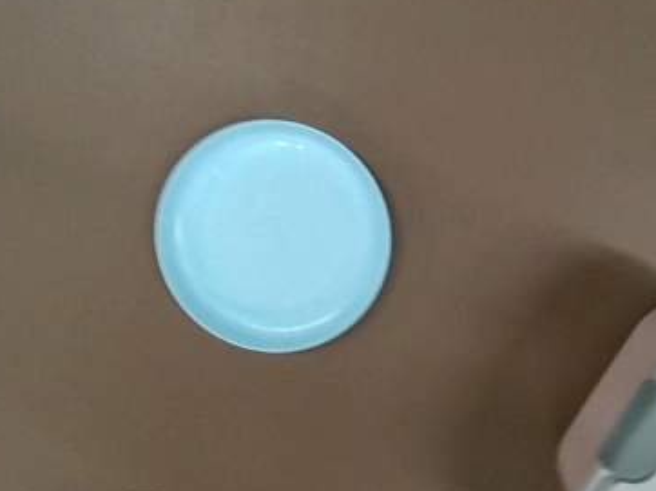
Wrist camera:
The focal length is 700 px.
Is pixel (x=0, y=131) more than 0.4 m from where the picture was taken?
yes

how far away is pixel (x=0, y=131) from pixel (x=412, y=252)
0.342 m

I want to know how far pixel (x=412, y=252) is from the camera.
0.578 m

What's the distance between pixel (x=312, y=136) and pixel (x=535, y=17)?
0.200 m

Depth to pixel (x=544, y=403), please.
0.584 m

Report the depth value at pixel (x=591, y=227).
0.562 m

